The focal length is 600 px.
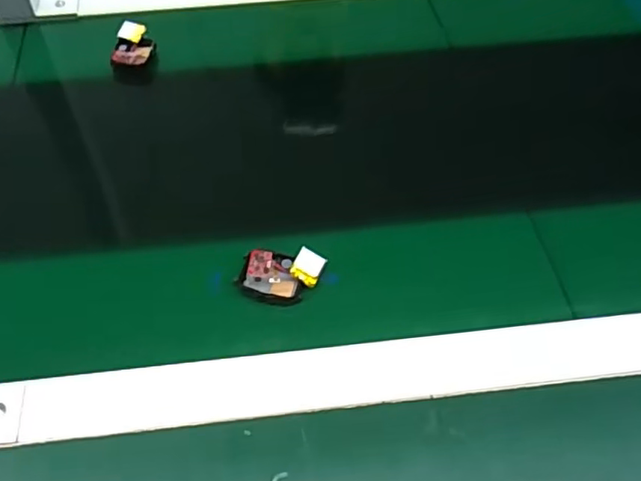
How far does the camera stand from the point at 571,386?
1.232 feet

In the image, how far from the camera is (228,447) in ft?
1.106

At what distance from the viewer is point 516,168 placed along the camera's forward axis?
1197 millimetres

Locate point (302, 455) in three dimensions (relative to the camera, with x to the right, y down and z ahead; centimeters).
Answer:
(-1.1, 12.4, 33.8)

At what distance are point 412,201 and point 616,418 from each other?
0.897 meters

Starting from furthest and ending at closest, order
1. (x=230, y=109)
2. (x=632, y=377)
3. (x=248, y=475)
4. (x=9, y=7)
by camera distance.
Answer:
1. (x=230, y=109)
2. (x=9, y=7)
3. (x=632, y=377)
4. (x=248, y=475)

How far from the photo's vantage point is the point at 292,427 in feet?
1.143

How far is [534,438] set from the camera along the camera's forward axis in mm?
351

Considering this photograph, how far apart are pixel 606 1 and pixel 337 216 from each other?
0.577 metres

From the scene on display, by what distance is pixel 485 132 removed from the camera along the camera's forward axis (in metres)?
1.162

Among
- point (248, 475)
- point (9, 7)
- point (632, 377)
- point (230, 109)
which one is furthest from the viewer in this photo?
point (230, 109)

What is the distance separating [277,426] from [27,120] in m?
0.462

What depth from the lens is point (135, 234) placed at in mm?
912

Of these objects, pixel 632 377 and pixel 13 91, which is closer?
pixel 632 377

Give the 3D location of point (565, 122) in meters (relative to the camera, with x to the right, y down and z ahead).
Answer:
(0.481, -0.232, 1.233)

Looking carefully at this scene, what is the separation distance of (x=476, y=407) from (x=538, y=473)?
0.048 m

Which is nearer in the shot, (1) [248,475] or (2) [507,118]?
(1) [248,475]

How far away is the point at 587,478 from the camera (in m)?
0.340

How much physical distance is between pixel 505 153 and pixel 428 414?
90.5cm

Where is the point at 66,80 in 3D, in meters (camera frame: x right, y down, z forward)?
(-0.280, -0.176, 0.655)

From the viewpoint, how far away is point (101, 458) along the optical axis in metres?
0.327

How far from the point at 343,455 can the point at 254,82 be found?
86.5 cm

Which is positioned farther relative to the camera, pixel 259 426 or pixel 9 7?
pixel 9 7
